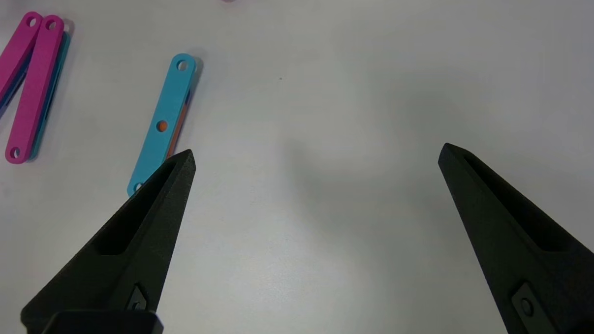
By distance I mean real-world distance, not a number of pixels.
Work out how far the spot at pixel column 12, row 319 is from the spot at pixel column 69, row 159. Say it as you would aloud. thirteen centimetres
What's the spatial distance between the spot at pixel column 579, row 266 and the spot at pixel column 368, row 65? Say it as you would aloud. twenty centimetres
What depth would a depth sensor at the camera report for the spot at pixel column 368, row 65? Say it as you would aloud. twenty-four centimetres
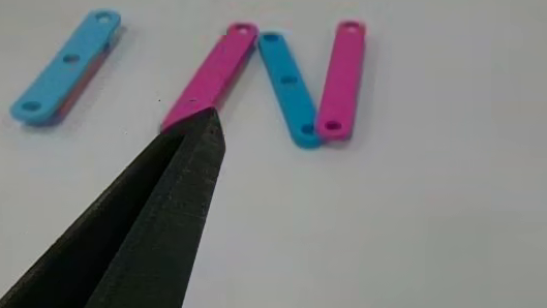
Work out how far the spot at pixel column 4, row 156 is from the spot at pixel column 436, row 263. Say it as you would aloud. twenty-two centimetres
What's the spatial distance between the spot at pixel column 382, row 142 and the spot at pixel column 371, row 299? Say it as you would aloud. twelve centimetres
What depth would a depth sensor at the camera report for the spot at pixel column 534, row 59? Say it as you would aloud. forty-six centimetres
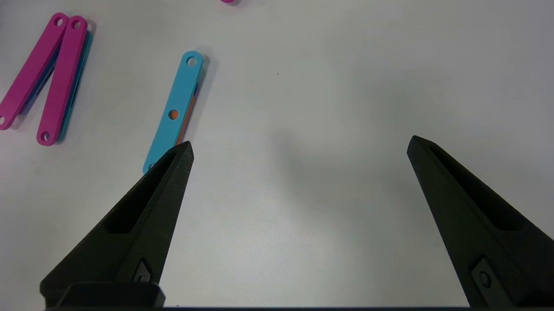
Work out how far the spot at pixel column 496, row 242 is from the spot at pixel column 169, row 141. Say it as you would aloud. twenty-three centimetres
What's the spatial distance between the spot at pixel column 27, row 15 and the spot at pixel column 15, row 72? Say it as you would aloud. six centimetres
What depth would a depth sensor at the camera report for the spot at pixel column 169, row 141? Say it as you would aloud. twenty-four centimetres
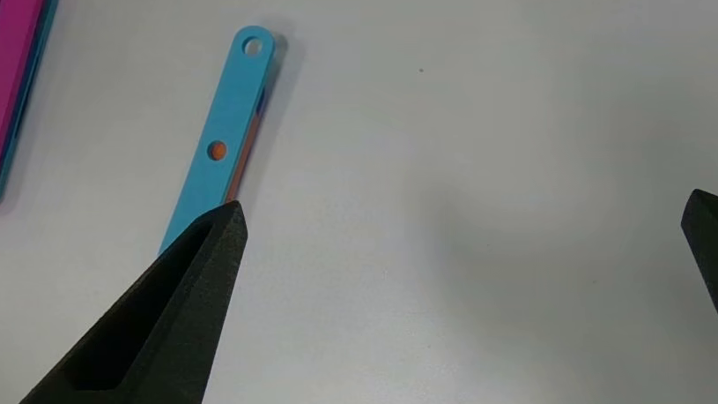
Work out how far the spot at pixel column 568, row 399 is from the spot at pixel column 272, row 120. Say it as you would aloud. eighteen centimetres
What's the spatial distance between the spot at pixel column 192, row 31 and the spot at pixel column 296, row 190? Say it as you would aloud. ten centimetres
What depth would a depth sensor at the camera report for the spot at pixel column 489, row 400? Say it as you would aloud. twenty-three centimetres
